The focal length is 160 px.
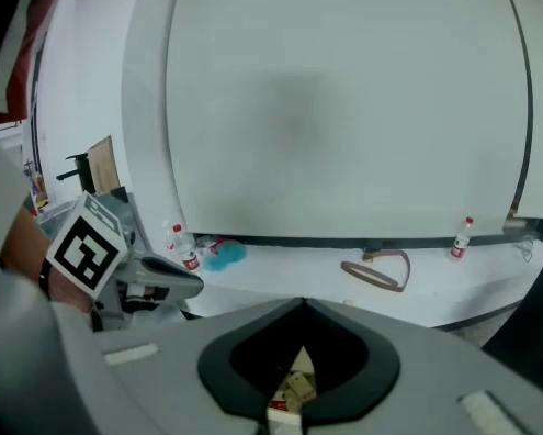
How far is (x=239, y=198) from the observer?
0.684 m

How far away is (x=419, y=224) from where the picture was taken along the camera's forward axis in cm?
51.2

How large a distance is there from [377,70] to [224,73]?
1.747ft

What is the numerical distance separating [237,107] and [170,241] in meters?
0.611

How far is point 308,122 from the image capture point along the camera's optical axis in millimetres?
498

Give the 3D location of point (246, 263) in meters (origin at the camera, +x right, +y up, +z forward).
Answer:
(-0.119, -0.208, 0.759)

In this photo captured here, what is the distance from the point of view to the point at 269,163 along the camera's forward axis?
1.946 feet

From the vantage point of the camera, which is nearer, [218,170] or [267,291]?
[267,291]

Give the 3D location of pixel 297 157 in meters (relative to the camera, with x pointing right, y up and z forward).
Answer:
(0.088, 0.211, 0.557)

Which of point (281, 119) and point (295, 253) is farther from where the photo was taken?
point (295, 253)

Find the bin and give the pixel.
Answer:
[284,424]

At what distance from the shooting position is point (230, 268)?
2.413ft

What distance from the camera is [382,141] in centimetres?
44.8

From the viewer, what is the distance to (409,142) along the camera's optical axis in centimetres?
41.6

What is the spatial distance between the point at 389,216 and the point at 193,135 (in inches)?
33.53

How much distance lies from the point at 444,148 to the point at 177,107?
3.497 feet

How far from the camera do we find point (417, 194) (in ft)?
1.555
